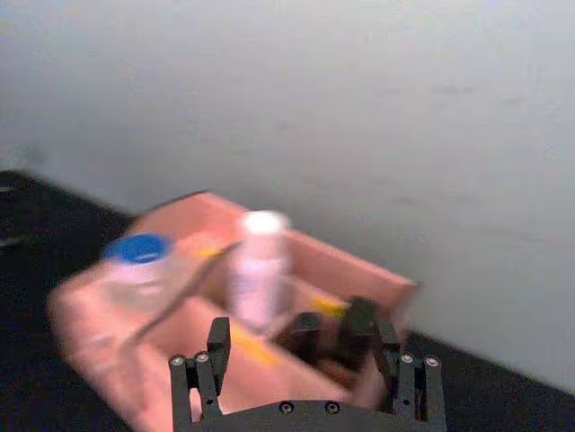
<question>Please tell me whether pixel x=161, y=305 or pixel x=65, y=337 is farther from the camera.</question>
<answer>It's pixel x=65, y=337.</answer>
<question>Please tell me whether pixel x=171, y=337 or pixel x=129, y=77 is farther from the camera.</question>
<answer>It's pixel x=129, y=77.</answer>
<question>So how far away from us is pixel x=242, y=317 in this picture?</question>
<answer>Close to 0.300 metres.</answer>
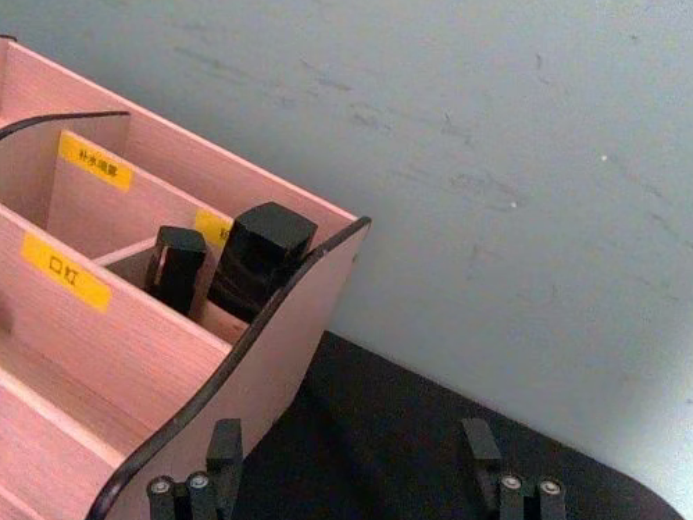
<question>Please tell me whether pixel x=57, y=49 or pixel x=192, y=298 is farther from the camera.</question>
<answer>It's pixel x=57, y=49.</answer>
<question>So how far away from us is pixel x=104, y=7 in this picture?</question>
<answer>Close to 0.409 metres.</answer>
